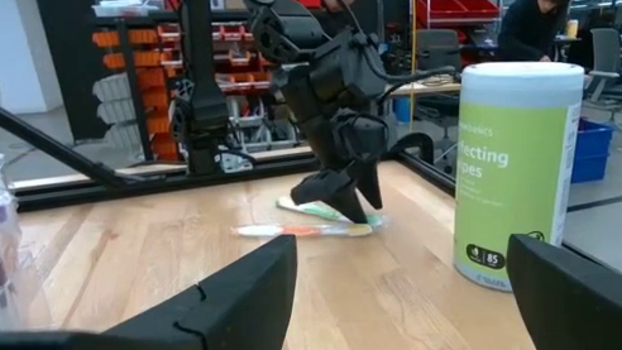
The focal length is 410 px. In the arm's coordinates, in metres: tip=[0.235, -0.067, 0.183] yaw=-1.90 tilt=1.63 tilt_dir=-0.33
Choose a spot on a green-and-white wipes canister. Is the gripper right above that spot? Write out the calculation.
Green-and-white wipes canister: pixel (518, 171)
Where the gripper would land: below the image
Error right in the image ≈ 0.126 m
Error up in the image ≈ 0.246 m
Image right, in the arm's axes = (cos(yaw), sin(yaw)) = (cos(-1.90), sin(-1.90)) = (-0.323, -0.946)
Image up, in the arm's axes = (-sin(yaw), cos(yaw)) = (0.946, -0.323)
Move = error right · image right + error up · image up = 0.126 · (-0.323, -0.946) + 0.246 · (0.946, -0.323) = (0.192, -0.199) m
Goal = tip + move = (0.235, -0.067) + (0.192, -0.199) = (0.427, -0.266) m
Distance to move = √(0.192² + (-0.199)²) = 0.277 m
Lined up (within 0.02 m)? 0.277 ≥ 0.02, so no
